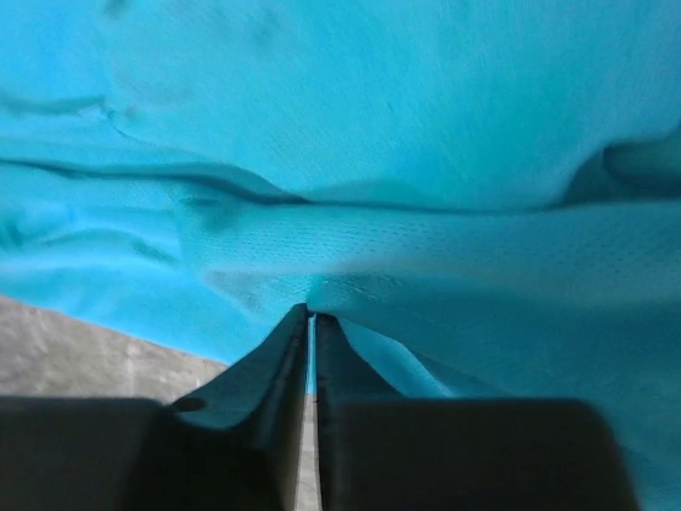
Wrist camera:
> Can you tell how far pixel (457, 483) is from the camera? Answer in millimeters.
Around 31 millimeters.
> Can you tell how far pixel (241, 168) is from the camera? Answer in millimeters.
Around 147 millimeters.
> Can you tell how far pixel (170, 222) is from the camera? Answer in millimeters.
Around 180 millimeters.
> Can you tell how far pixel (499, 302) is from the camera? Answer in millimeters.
Around 122 millimeters.
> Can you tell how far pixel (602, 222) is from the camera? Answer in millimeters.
Around 102 millimeters.
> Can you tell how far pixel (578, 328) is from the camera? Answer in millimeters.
Around 115 millimeters.
